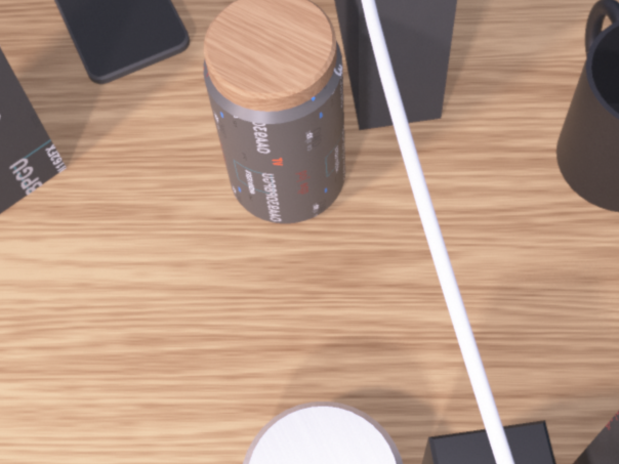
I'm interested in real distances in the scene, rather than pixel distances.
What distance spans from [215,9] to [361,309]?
24.6 cm

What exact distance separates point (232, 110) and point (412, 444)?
207 mm

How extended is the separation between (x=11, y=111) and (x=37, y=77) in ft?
0.375

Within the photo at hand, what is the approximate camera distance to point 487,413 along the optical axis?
0.293m

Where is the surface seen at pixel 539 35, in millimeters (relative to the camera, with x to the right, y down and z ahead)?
(154, -132, 649)

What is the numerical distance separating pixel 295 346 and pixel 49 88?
0.251 metres

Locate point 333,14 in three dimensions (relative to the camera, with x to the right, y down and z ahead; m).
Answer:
(0.017, -0.149, 0.665)

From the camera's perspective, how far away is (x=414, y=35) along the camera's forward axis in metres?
0.540

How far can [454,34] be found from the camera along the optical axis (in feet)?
2.142

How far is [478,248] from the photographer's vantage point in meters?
0.582

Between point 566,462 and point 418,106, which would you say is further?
point 418,106

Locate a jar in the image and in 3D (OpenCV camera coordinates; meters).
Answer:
(278, 104), at (-0.016, -0.063, 0.478)

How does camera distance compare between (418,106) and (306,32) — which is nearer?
(306,32)

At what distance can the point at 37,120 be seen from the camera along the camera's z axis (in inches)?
22.35

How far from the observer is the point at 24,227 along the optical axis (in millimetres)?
603

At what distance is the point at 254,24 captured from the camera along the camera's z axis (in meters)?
0.491

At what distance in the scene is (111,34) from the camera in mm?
657
